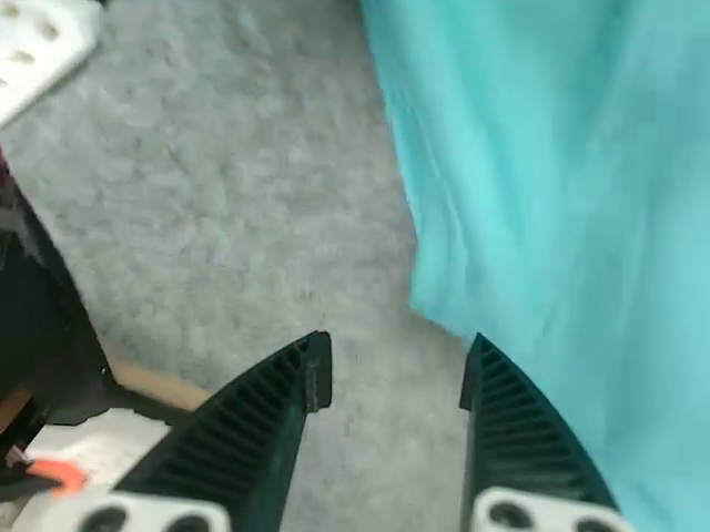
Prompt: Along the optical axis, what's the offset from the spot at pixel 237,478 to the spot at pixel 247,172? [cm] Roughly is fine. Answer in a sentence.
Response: The extra depth of the spot at pixel 247,172 over the spot at pixel 237,478 is 7 centimeters.

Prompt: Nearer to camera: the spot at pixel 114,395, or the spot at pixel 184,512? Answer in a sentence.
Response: Between the spot at pixel 114,395 and the spot at pixel 184,512, the lens is nearest to the spot at pixel 184,512.

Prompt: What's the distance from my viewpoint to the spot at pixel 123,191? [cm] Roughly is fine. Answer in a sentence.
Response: From the viewpoint of this photo, the spot at pixel 123,191 is 16 centimeters away.

